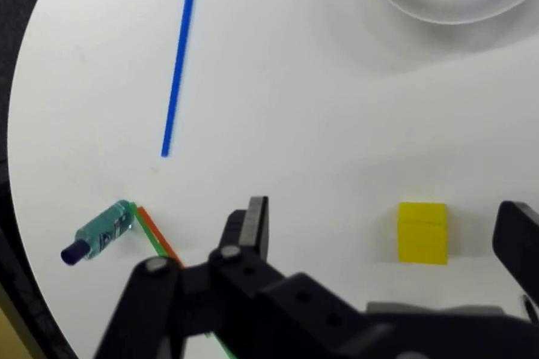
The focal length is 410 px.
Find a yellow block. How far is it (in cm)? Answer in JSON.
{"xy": [422, 236], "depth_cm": 43.4}
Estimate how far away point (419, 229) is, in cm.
43.3
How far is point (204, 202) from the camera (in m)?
0.57
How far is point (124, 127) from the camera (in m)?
0.56
